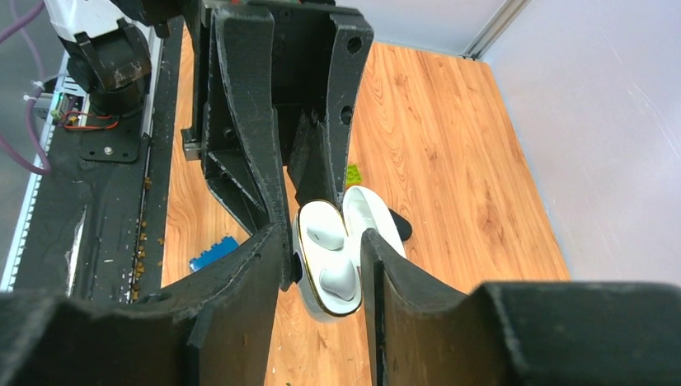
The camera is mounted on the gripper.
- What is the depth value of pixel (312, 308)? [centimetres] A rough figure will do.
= 15
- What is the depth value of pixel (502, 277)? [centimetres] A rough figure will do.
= 62
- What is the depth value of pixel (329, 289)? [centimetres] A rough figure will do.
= 14
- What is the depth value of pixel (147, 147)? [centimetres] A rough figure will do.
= 51
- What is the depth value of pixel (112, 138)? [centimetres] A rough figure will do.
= 49
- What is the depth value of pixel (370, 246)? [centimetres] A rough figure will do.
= 12
